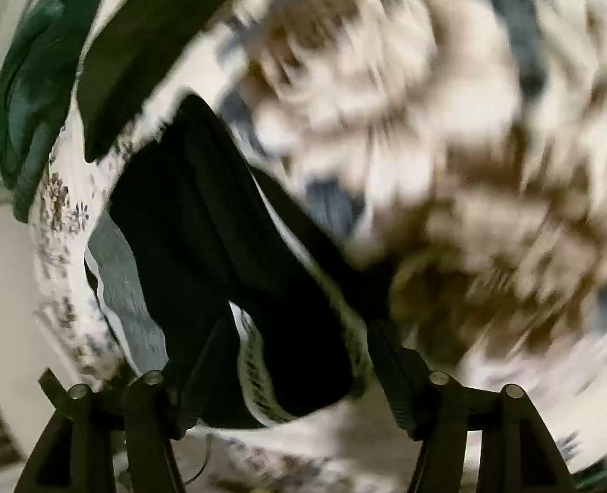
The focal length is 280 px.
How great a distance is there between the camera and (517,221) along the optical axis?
0.107 meters

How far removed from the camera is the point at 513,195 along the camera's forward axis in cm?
10.7

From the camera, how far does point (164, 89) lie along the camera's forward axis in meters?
0.241

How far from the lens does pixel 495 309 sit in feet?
0.382

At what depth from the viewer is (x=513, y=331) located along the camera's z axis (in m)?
0.111

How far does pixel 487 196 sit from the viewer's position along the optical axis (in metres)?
0.114

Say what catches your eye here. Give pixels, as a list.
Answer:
- black garment (207, 225)
